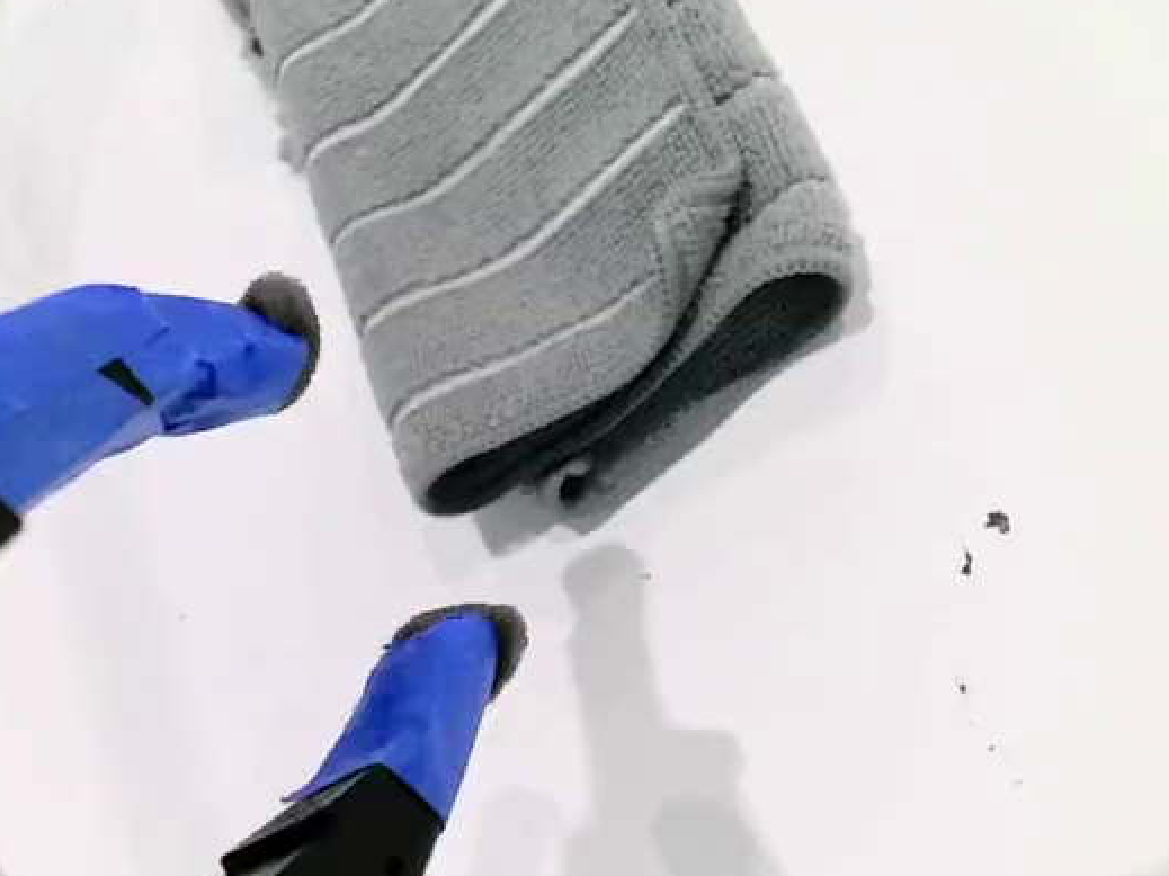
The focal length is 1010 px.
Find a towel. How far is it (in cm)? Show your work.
Location: (530, 199)
Opposite edges: (337, 274), (793, 97)
Span in pixels = sqrt((793 - 337)**2 + (274 - 97)**2) = 489 px
Real span ~ 9.4 cm
Distance = focal length * real span / span in pixels = 1010 * 9.4 / 489 = 19.4 cm
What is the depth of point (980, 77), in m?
0.177
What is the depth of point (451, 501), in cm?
19.3
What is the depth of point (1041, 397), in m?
0.167
